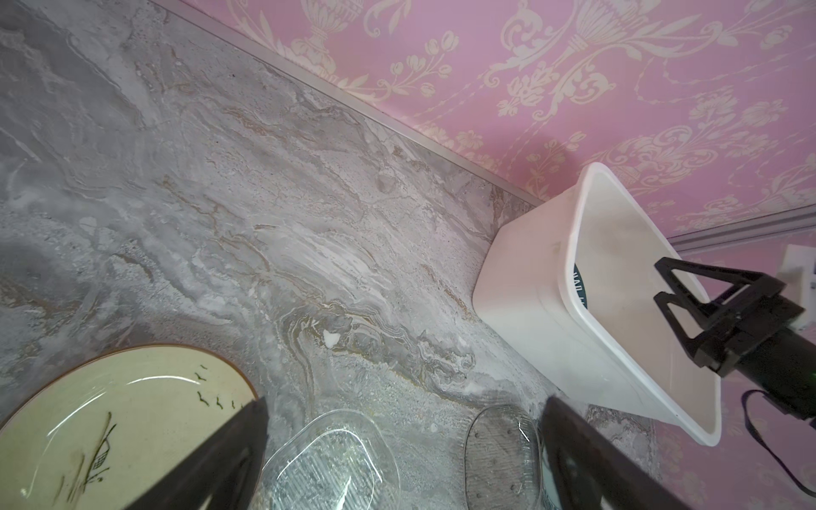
Starting from the middle of the photo, should the arm slide left or right to avoid the white plastic bin at (607, 351)?
a. right
b. left
b
To drag the cream plate at (100, 434) toward the centre of the photo, which way should it be pulled, left or right?
a. left
b. right
b
Trimming one side off the image so that the white plastic bin at (607, 351) stays in, which side goes, the left or right?
a. right
b. left
b
